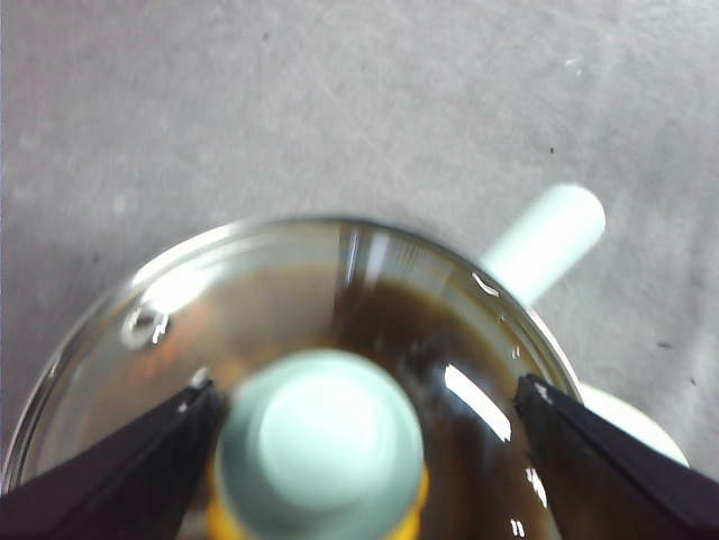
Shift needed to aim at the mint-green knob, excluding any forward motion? 1.1 cm left and 0.2 cm down.
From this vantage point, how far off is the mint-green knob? 10.9 cm.
